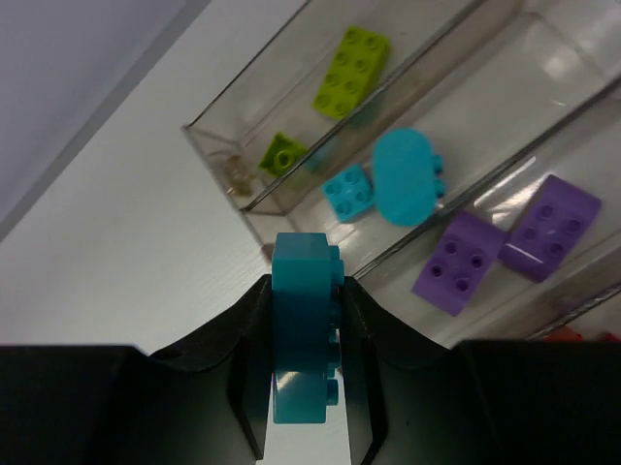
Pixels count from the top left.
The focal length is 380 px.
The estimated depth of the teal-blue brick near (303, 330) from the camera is 12.4 centimetres.
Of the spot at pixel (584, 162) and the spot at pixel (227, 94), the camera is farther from the spot at pixel (227, 94).
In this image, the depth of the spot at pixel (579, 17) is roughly 23.5 centimetres.
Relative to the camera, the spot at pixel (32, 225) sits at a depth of 44.2 centimetres.
